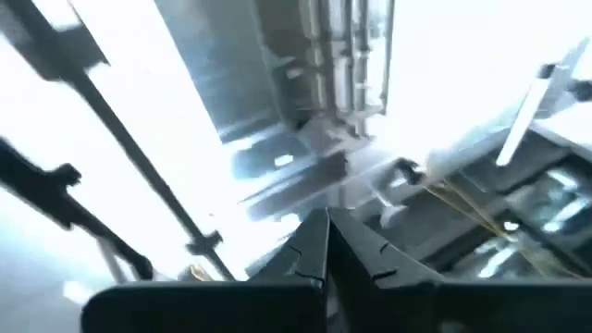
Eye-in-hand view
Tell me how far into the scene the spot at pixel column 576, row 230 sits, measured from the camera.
About 203 centimeters

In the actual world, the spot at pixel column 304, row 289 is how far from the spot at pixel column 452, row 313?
About 2 centimeters

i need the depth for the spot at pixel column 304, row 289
About 3 centimeters

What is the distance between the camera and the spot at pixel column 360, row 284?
About 7 centimeters

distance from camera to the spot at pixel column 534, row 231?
About 210 centimeters

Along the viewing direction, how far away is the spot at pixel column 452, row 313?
About 4 centimeters

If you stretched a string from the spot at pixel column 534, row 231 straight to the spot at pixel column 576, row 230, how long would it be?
About 24 centimeters

